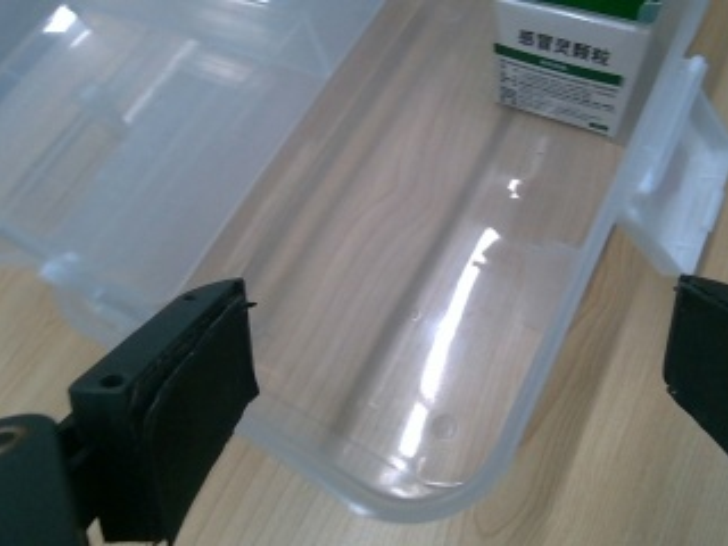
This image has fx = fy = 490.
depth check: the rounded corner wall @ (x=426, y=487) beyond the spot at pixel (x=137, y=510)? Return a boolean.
true
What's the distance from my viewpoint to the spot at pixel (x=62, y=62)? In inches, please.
16.8
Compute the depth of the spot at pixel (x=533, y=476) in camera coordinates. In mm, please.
214
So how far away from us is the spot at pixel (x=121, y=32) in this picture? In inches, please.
16.7
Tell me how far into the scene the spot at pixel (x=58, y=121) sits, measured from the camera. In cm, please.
40.0
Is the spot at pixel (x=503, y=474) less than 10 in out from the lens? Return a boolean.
true
